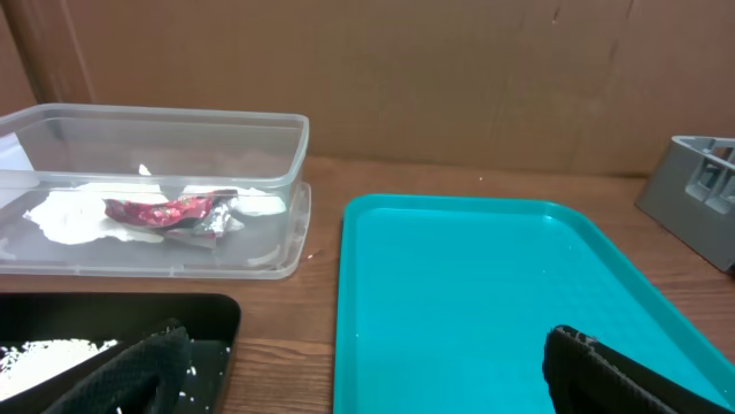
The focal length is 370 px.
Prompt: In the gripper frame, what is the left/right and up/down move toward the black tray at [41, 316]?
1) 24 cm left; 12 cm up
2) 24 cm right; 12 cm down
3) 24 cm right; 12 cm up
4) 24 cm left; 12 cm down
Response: 4

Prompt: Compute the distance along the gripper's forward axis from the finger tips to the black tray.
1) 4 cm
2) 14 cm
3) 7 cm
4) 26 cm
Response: 2

